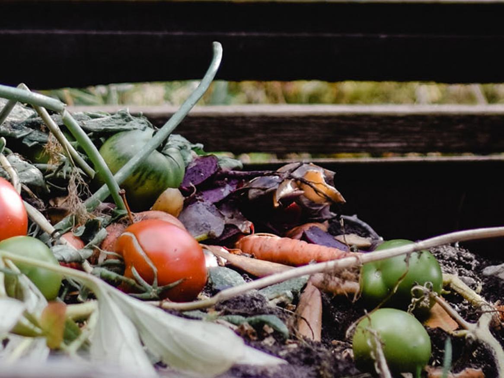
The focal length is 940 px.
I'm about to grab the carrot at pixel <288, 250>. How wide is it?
2.5 cm
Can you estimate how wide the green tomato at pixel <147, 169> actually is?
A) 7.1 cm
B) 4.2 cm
A
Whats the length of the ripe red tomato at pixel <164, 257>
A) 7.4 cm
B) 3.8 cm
A
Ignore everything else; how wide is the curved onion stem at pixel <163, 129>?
0.9 cm
